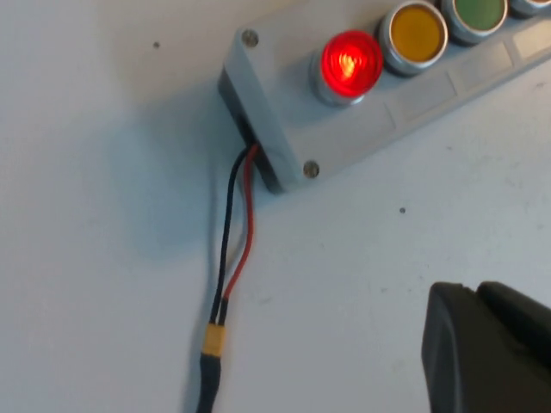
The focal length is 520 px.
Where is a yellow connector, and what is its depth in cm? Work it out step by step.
Position in the image: (215, 337)
Endpoints: (211, 356), (217, 325)
Apparent size = sqrt((217 - 211)**2 + (356 - 325)**2) = 32 px
Actual size ~ 1.6 cm
Distance = focal length * actual size / apparent size = 520 * 1.6 / 32 = 26.0 cm
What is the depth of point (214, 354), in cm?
26.7
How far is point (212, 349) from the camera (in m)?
0.27
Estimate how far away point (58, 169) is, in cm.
26.4
